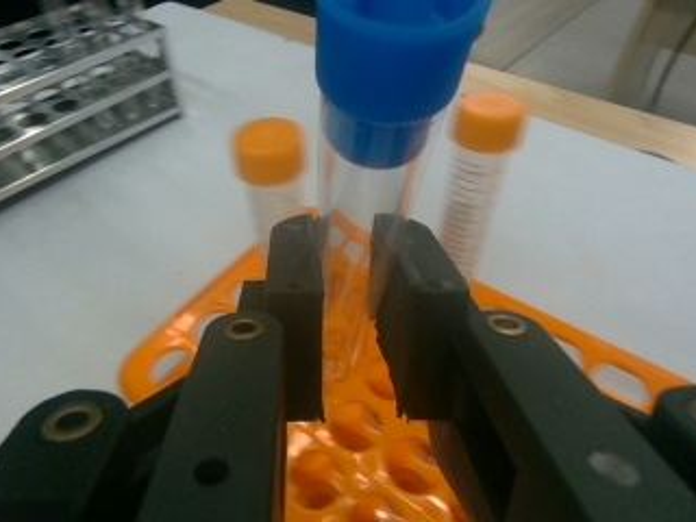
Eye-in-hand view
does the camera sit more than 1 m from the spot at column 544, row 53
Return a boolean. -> true
